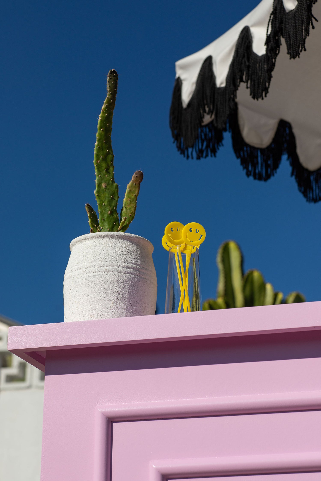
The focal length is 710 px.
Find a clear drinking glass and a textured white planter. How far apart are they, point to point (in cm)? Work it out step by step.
Clear drinking glass: at (183, 281), depth ≈ 136.3 cm
Textured white planter: at (109, 277), depth ≈ 129.5 cm
Difference in the image plane ≈ 13.5 cm
Depth difference = 136.3 - 129.5 = 6.8 cm
Straight-line distance = √(difference in the image plane² + depth difference²) = √(13.5² + 6.8²) = 15.1 cm
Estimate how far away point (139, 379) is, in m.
1.19
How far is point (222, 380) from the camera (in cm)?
115.5
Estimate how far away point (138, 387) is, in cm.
118.0
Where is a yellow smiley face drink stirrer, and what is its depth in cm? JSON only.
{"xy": [186, 247], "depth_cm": 138.3}
